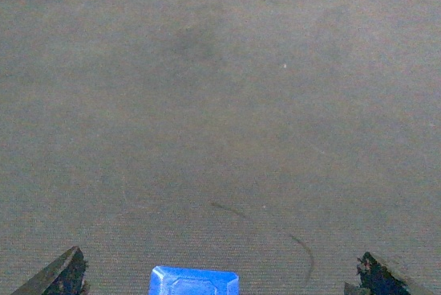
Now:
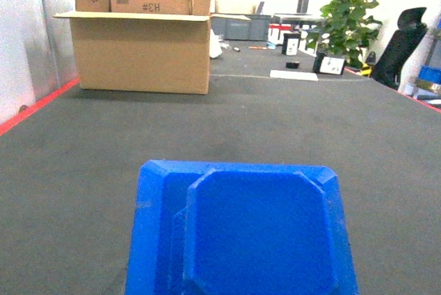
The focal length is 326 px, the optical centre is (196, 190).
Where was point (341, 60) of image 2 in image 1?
out of view
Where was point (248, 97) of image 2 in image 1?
out of view
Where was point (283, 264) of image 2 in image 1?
moved
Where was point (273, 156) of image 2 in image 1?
[270, 52]
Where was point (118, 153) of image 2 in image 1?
[23, 47]
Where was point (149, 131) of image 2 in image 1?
[83, 5]
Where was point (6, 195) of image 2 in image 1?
out of view
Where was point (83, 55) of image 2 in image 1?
out of view
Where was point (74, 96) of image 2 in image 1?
out of view
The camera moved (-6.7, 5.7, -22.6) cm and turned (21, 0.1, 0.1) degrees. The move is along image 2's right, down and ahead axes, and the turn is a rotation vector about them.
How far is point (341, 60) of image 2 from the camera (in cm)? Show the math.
Same point in image 1: out of view, so can't triangulate
Estimated depth ≈ 154.3 cm
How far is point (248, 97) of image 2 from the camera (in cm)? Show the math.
Same point in image 1: out of view, so can't triangulate
Estimated depth ≈ 113.6 cm
